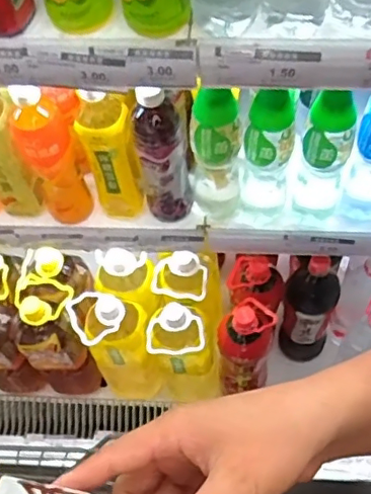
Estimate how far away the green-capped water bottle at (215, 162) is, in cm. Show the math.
Edges: (215, 88), (215, 221)
Actual size ≈ 17.0 cm
Size in pixels = 221 - 88 = 133 px
Focal length ≈ 580 px
Distance from the camera = focal length · actual size / size in pixels = 580 · 17.0 / 133 = 74.1 cm
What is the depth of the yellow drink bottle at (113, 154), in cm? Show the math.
Edges: (98, 92), (116, 218)
Actual size ≈ 16.7 cm
Size in pixels = √((116 - 98)² + (218 - 92)²) = 127 px
Distance from the camera = focal length · actual size / size in pixels = 580 · 16.7 / 127 = 76.3 cm
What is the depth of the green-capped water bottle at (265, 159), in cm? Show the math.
Edges: (278, 89), (256, 210)
Actual size ≈ 15.6 cm
Size in pixels = √((278 - 256)² + (210 - 89)²) = 123 px
Distance from the camera = focal length · actual size / size in pixels = 580 · 15.6 / 123 = 73.6 cm
